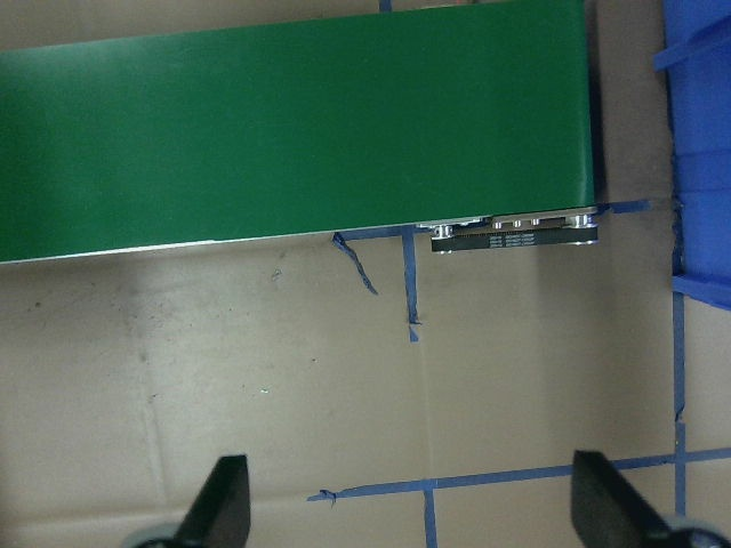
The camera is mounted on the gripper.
How far off is the surface at 385,98 from whoever took this picture (mm)? Just the number.
=> 382
depth of the surface at 513,163
In mm, please. Just the number.
=> 389
What's the distance from my viewpoint to the surface at 342,313 (mm)? Just the number.
=> 473
